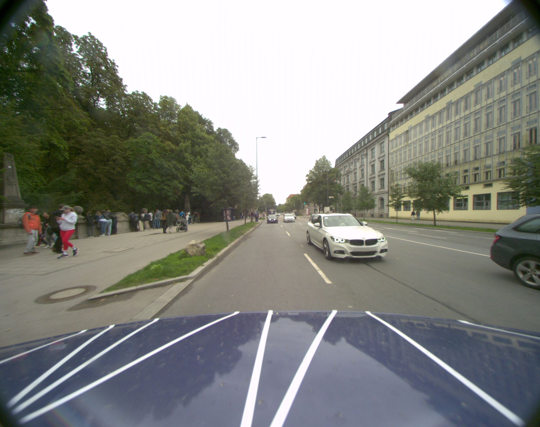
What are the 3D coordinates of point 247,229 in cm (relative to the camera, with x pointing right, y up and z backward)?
(-218, -131, -1739)

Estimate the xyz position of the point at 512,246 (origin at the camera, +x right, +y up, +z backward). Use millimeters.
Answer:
(4748, -599, -3728)

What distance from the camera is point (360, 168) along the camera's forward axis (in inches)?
2132

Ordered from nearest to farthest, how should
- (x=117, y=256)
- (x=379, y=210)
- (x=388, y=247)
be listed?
1. (x=117, y=256)
2. (x=388, y=247)
3. (x=379, y=210)

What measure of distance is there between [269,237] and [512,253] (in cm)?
1042

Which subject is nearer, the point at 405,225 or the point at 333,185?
the point at 405,225

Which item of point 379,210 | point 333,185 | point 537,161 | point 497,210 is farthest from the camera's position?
point 333,185

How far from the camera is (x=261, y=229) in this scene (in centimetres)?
2008

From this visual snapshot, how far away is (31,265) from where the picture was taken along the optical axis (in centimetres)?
594

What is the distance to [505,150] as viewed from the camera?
66.8 ft

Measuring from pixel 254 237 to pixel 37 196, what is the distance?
12.1 metres

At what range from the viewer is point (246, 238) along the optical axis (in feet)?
42.6

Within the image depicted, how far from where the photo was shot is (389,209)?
136 ft

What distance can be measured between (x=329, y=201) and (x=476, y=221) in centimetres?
5526

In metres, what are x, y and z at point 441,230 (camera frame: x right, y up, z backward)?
(14.46, -1.28, -16.09)

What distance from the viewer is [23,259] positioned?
21.6ft

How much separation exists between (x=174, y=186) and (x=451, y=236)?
23210mm

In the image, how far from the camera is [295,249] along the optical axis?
8458 millimetres

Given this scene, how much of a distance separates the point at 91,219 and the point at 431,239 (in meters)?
19.8

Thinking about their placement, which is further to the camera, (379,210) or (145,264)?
(379,210)

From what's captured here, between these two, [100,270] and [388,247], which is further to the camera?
[388,247]

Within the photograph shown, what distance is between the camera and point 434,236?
38.5 feet

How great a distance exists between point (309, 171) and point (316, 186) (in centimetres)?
527
